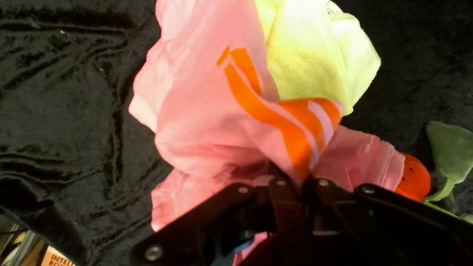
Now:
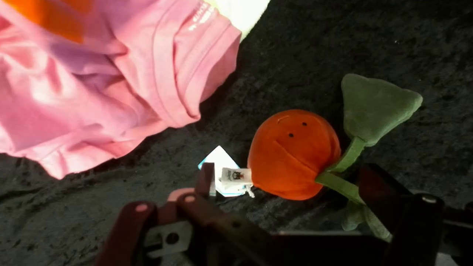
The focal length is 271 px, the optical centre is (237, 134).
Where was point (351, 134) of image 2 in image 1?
[445, 175]
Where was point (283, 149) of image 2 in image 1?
[398, 189]
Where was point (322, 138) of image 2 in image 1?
[424, 179]
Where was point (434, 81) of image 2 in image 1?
out of view
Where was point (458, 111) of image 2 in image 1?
out of view
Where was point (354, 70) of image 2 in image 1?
[435, 117]
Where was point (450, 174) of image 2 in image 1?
out of view
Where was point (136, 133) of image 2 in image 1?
hidden
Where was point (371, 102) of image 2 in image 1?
[455, 148]
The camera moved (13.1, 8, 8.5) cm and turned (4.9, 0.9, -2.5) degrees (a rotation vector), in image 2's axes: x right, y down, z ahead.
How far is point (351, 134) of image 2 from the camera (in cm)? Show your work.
Same point in image 1: (445, 175)
Lens distortion: small
Corrected for the turn = (445, 175) rotated by (-4.9, -0.9, 2.5) degrees = (440, 208)
Parallax in x = 440 - 351 = 89 px
Pixels from centre = 440 - 237 = 203 px
Depth = (focal length * move right - pixels from centre * move ahead) / parallax = (271 * 13.1 - 203 * 8.5) / 89 = (3550.1 - 1725.5) / 89 = 1824.6 / 89 = 20.5 cm
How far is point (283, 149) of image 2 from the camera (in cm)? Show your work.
Same point in image 1: (398, 189)
Lens distortion: small
Corrected for the turn = (398, 189) rotated by (-4.9, -0.9, 2.5) degrees = (393, 220)
Parallax in x = 393 - 283 = 110 px
Pixels from centre = 393 - 237 = 156 px
Depth = (focal length * move right - pixels from centre * move ahead) / parallax = (271 * 13.1 - 156 * 8.5) / 110 = (3550.1 - 1326) / 110 = 2224.1 / 110 = 20.2 cm
